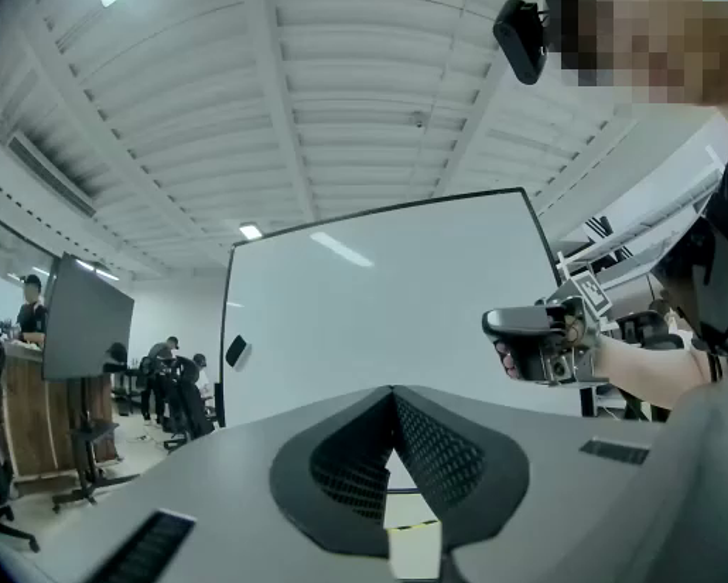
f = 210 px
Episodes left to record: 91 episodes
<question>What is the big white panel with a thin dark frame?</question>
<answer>It is a whiteboard.</answer>
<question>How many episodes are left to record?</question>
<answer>There are 91 episodes left to record.</answer>
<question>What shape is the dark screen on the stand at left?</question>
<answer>Roughly rectangular</answer>
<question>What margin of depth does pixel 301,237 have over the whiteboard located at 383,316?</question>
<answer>153 millimeters</answer>
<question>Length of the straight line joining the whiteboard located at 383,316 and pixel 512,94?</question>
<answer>2019 millimeters</answer>
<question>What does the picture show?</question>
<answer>A wide-angle view from a gripper camera shows an office-like room with a large whiteboard, people in the background, and someone holding a device on the right.</answer>
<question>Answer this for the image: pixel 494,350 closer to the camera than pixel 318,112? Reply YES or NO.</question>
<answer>YES</answer>
